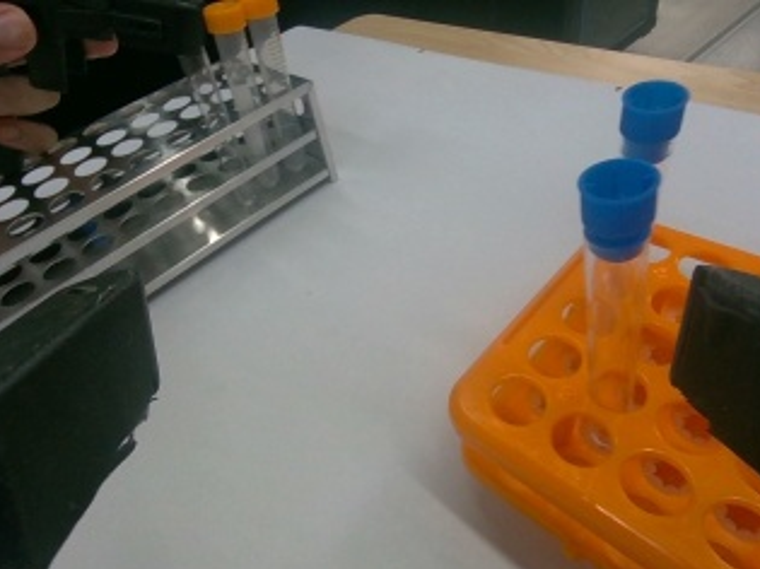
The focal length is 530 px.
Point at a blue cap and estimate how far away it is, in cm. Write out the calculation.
Location: (618, 184)
Edge pixels: (620, 160), (620, 261)
Size in the image = 261 - 160 = 101 px
Actual size ~ 2.3 cm
Distance = focal length * actual size / size in the image = 530 * 2.3 / 101 = 12.1 cm
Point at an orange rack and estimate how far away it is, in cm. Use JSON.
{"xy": [659, 507], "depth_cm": 14.2}
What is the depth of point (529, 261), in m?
0.283
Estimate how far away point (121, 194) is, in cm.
27.3
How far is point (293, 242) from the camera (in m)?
0.332
